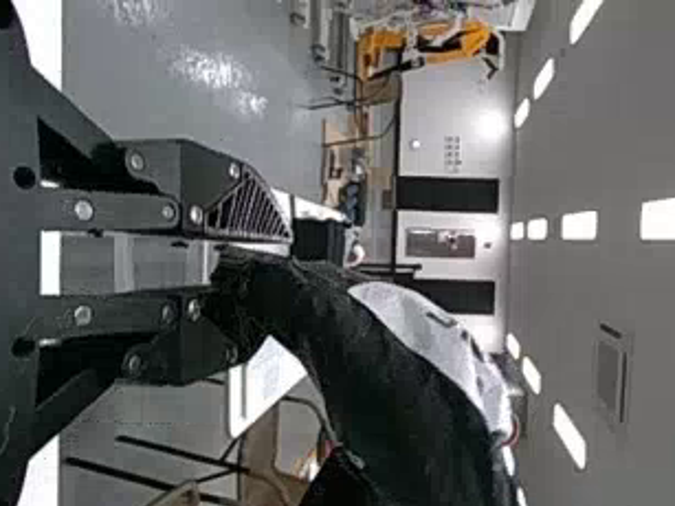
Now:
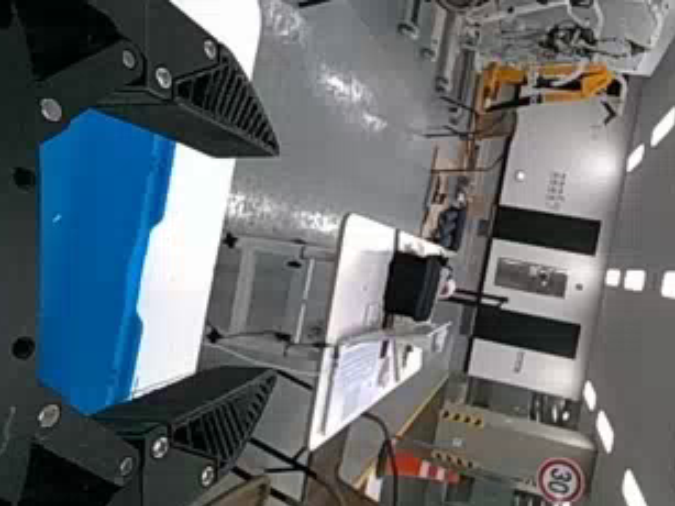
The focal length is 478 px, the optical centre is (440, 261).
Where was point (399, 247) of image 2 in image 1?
[296, 214]
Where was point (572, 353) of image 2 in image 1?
[491, 309]
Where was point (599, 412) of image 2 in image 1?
[523, 359]
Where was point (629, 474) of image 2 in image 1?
[558, 406]
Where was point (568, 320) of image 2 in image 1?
[482, 278]
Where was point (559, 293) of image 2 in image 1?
[470, 254]
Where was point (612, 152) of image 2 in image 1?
[500, 112]
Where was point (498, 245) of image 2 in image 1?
[403, 215]
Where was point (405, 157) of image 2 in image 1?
[293, 133]
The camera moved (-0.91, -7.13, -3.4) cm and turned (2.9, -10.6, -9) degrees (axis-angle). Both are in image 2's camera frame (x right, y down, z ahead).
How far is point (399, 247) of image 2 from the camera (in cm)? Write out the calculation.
In image 1: (296, 214)
Lens distortion: small
Corrected for the turn = (296, 214) rotated by (-2.9, 10.6, 9) degrees = (395, 225)
Parallax in y = 225 - 247 = -22 px
Pixels from centre = 225 - 261 = -36 px
Depth = (focal length × move down - pixels from centre × move ahead) / parallax = (478 × (-7.13) - (-36) × (-3.4)) / (-22) = (-3408.14 - 122.4) / (-22) = -3530.54 / (-22) = 160.5 cm
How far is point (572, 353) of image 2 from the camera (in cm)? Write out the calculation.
In image 1: (491, 309)
Lens distortion: small
Corrected for the turn = (491, 309) rotated by (-2.9, 10.6, 9) degrees = (573, 351)
Parallax in y = 351 - 353 = -2 px, too small to triangulate
Estimated depth ≈ 930.9 cm
